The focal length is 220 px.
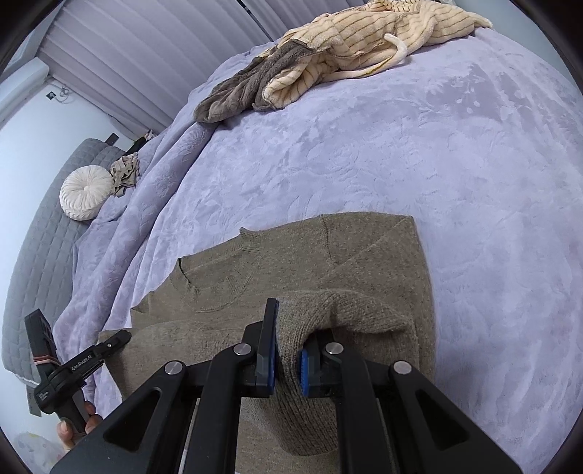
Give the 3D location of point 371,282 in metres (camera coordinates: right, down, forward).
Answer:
(0.069, 0.026, 0.167)

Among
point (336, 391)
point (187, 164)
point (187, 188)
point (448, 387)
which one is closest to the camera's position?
point (336, 391)

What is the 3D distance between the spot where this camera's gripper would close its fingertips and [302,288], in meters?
0.077

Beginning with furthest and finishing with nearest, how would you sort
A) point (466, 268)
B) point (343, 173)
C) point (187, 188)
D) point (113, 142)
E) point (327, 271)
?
point (113, 142) → point (187, 188) → point (343, 173) → point (327, 271) → point (466, 268)

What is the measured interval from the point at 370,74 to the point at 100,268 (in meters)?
0.759

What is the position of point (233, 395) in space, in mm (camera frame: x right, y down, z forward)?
(-15, 43, 55)

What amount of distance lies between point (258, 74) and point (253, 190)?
0.866 feet

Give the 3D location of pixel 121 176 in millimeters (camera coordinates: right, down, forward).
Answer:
(-857, -383, 898)

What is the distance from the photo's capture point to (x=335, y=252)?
19.9 cm

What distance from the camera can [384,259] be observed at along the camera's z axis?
167 mm

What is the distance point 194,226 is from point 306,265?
228 mm

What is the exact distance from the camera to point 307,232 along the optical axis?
0.728 ft

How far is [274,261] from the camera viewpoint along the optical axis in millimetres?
236

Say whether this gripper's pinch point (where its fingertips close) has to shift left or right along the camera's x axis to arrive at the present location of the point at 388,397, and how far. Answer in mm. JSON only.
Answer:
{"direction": "right", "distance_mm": 34}

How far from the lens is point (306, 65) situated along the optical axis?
0.299m

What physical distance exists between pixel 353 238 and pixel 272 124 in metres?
0.284

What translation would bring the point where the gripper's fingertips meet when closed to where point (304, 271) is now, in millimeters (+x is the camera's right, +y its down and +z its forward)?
(17, -16, 82)

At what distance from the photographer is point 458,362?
108 mm

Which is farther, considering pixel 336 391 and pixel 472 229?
pixel 472 229

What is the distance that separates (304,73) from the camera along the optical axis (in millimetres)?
324

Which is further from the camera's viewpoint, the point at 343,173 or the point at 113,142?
the point at 113,142

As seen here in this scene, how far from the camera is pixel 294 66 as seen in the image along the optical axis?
0.301 m

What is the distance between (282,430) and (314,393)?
0.049m

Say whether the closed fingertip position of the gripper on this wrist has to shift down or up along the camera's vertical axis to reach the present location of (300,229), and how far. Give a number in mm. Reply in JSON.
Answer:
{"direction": "up", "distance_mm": 57}

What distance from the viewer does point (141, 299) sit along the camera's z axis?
0.392 m

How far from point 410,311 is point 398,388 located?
0.334ft

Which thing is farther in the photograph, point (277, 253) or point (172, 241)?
point (172, 241)
